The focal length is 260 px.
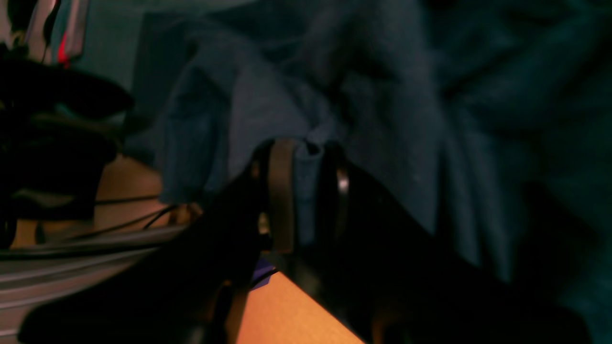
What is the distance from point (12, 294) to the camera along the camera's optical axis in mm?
197

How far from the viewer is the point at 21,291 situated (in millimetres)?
201

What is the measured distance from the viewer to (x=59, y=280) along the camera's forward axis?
8.53 inches

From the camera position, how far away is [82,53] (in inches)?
16.33

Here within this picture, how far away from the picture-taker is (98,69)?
1.255 feet

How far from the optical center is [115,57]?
13.75 inches

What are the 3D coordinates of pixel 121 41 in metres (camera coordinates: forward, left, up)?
(0.342, 0.243, 0.172)

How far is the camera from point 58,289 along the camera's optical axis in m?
0.21

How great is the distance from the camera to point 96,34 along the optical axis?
0.39 metres

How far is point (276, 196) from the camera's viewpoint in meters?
0.09
